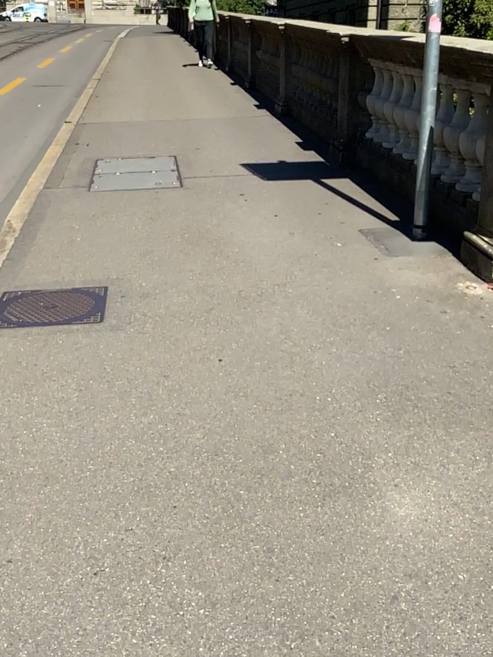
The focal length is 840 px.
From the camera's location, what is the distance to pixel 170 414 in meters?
2.87

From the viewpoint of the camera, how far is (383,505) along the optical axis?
237cm

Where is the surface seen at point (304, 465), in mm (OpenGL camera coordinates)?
(174, -411, -2559)

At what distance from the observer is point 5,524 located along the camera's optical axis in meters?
2.30

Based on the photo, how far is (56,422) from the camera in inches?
111

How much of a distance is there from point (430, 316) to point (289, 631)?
2.08 meters

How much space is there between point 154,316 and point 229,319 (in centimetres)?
34

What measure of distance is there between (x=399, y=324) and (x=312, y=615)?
1.88 m

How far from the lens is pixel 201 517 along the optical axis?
7.63 feet

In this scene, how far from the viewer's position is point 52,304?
3.82 metres

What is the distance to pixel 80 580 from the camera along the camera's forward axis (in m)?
2.09

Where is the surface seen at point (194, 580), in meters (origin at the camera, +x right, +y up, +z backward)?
(-0.13, -0.61, -2.08)

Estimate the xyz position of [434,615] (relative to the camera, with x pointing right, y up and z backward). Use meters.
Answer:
(0.43, -0.65, -1.96)

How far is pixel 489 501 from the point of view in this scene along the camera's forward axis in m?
2.38

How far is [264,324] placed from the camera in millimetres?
3649
